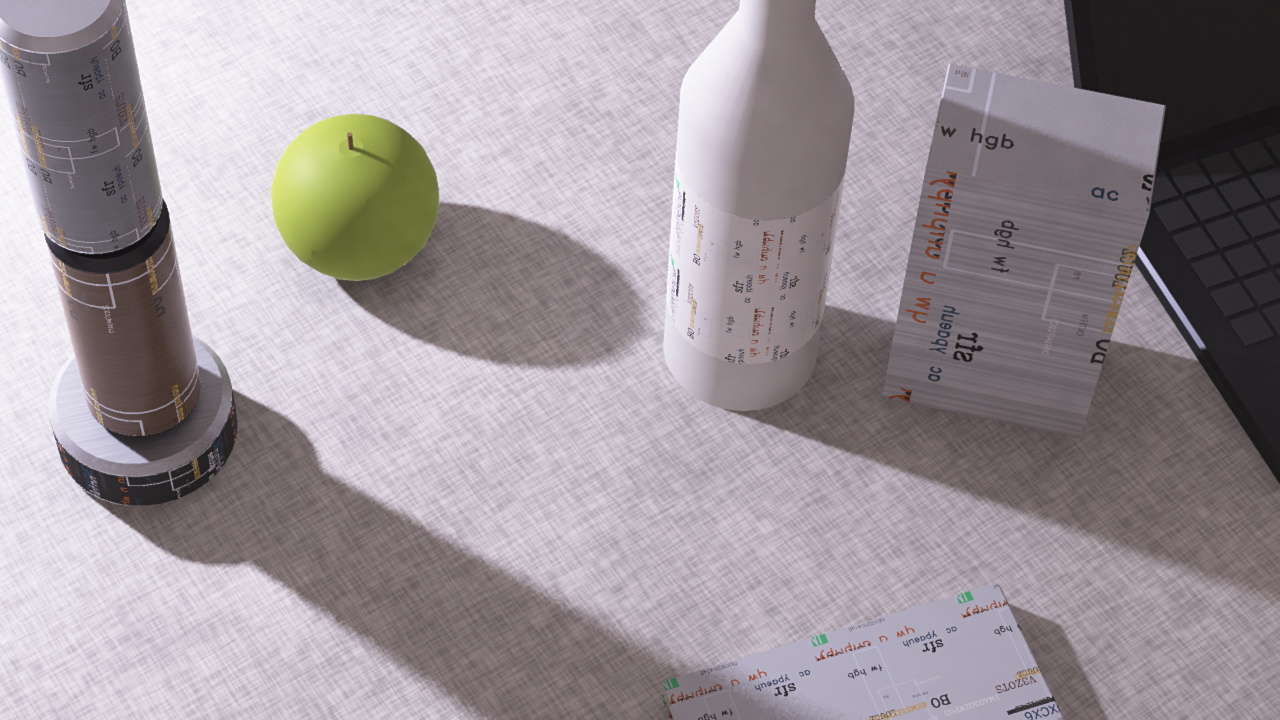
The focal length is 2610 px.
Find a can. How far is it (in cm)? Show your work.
Pixel: (130, 332)
Opposite edges: (71, 339), (186, 310)
Apparent span = √((186 − 71)² + (339 − 310)²) = 119 px
Actual span ≈ 5.2 cm
Depth = focal length × actual span / apparent span = 2610 × 5.2 / 119 = 114.1 cm
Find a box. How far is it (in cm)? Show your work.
Pixel: (1022, 248)
Opposite edges: (914, 230), (1130, 273)
Apparent span = √((1130 − 914)² + (273 − 230)²) = 220 px
Actual span ≈ 9.7 cm
Depth = focal length × actual span / apparent span = 2610 × 9.7 / 220 = 115.1 cm
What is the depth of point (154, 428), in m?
1.197
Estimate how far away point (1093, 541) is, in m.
1.230
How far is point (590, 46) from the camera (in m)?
1.397
